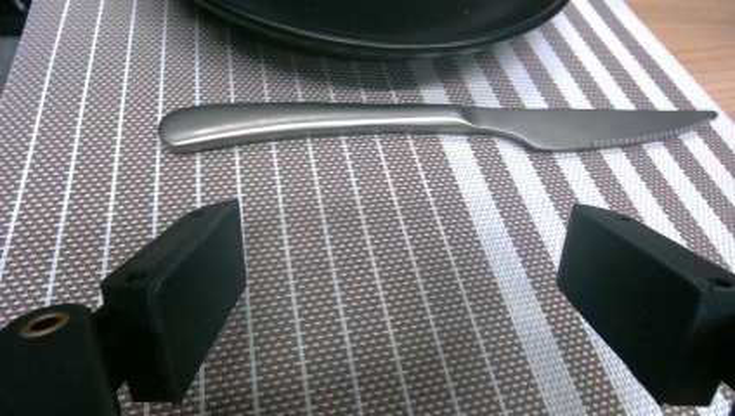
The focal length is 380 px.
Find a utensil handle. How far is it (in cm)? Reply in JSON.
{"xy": [203, 127], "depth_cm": 13.3}
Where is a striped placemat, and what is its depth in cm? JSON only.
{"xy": [404, 316], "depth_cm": 11.1}
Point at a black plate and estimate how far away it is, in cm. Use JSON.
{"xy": [383, 39], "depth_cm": 13.7}
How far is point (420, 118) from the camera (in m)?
0.149
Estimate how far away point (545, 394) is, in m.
0.105
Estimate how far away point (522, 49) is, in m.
0.185
